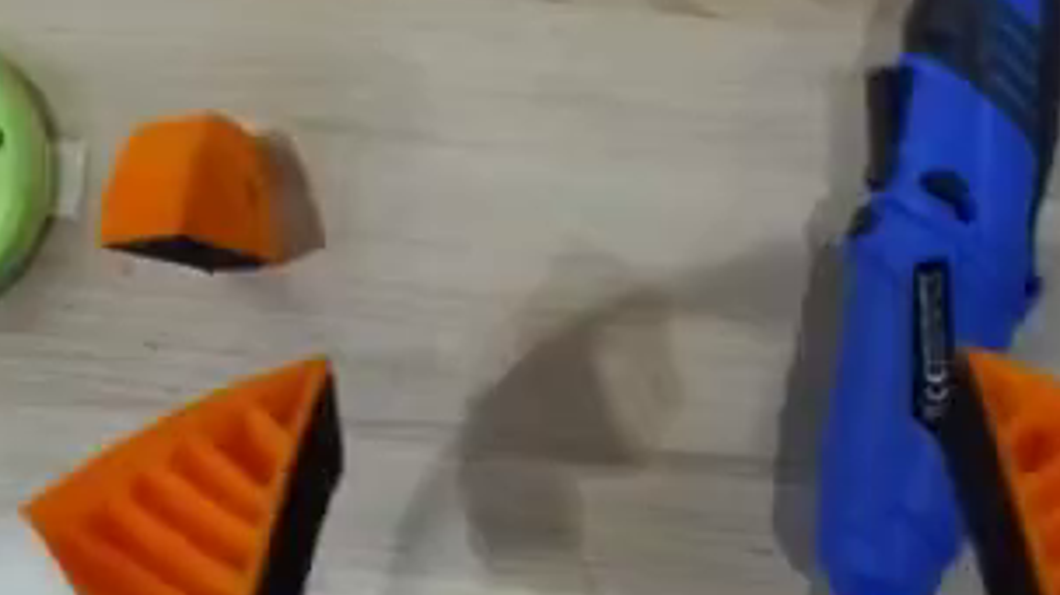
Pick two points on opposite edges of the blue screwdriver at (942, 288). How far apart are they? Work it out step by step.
Physical size ≈ 5.2 cm
Edges: (847, 276), (1035, 301)
Size in the image = sqrt((1035 - 847)^2 + (301 - 276)^2) = 190 px
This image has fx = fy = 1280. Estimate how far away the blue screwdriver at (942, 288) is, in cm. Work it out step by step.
Depth = focal length * physical size / size in the image = 1280 * 5.2 / 190 = 35.0 cm
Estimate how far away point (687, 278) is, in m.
0.39
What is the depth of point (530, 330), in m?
0.39
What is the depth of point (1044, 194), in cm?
38.9
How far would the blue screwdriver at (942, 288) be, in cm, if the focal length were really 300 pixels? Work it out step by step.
Depth = focal length * physical size / size in the image = 300 * 5.2 / 190 = 8.2 cm
